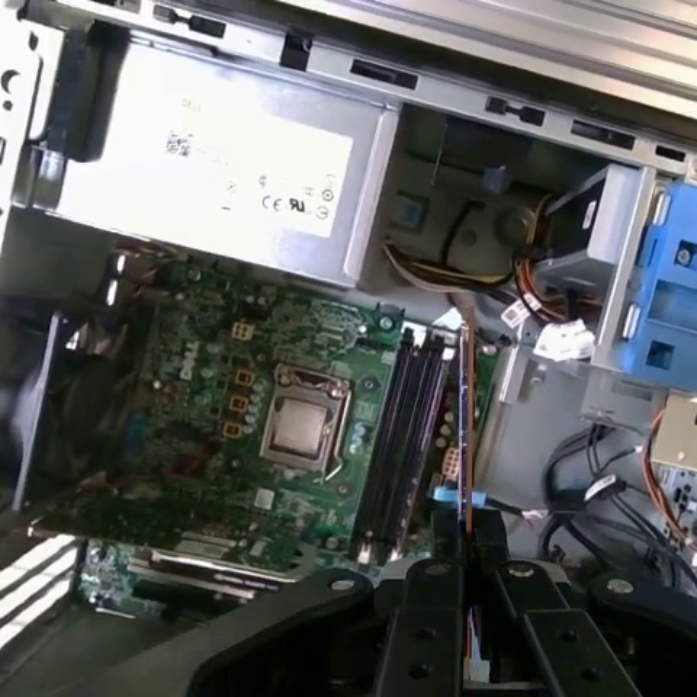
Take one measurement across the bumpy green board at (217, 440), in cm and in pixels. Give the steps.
Physical span: about 17.5 cm
Endpoints: (191, 554), (254, 281)
Apparent span = sqrt((254 - 191)^2 + (554 - 281)^2) = 280 px
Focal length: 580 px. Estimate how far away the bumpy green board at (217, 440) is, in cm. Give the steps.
Distance from the camera = focal length * physical span / apparent span = 580 * 17.5 / 280 = 36.2 cm
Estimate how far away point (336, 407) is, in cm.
38.8
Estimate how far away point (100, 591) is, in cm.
39.7
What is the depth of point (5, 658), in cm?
32.8
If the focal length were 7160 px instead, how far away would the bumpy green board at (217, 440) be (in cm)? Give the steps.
Distance from the camera = focal length * physical span / apparent span = 7160 * 17.5 / 280 = 447.5 cm
